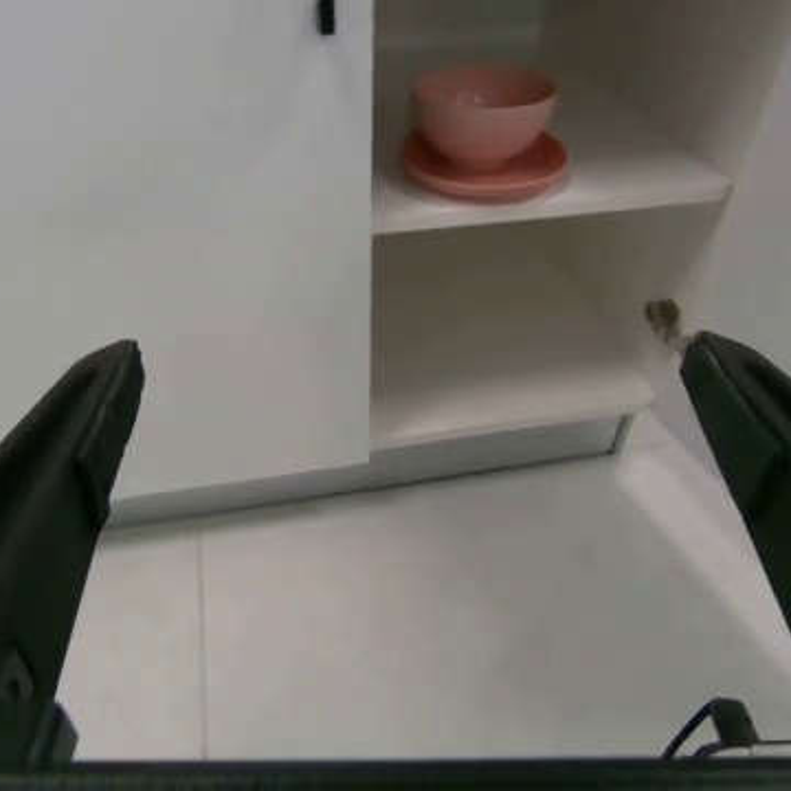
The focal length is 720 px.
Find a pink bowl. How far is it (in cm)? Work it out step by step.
Pixel: (493, 88)
Opposite edges: (416, 117), (548, 117)
Size in pixels = 548 − 416 = 132 px
Actual size ≈ 12.6 cm
Depth = focal length × actual size / size in pixels = 720 × 12.6 / 132 = 68.7 cm
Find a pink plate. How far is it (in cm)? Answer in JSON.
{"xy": [532, 172], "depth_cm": 70.0}
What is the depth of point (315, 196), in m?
0.622
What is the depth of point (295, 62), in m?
0.549
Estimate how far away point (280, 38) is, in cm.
53.4
